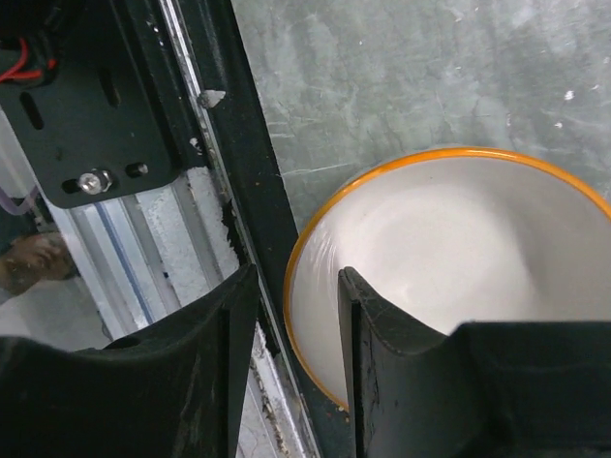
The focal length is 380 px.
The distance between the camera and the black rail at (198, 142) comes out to 17.0 cm.
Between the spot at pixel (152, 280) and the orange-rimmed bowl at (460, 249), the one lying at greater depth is the spot at pixel (152, 280).
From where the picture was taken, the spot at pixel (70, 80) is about 16.1 cm away.
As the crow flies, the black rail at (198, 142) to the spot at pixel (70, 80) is 5.8 cm.
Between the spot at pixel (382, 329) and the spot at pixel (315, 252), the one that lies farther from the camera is the spot at pixel (315, 252).
